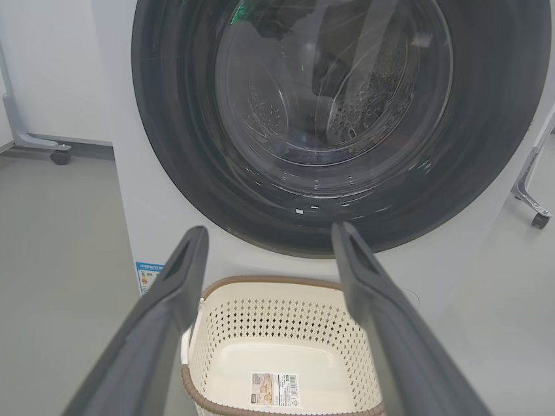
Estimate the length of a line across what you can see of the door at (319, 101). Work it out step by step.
Physical size: about 46.4 cm
Opposite edges: (137, 101), (538, 101)
Size in the image = 538 - 137 = 401 px
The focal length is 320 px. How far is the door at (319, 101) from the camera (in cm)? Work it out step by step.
Depth = focal length * physical size / size in the image = 320 * 46.4 / 401 = 37.0 cm
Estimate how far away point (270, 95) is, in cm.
40.7
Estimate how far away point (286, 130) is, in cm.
43.3
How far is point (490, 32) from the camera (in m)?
0.332
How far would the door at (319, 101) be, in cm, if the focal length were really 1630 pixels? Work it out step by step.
Depth = focal length * physical size / size in the image = 1630 * 46.4 / 401 = 188.6 cm
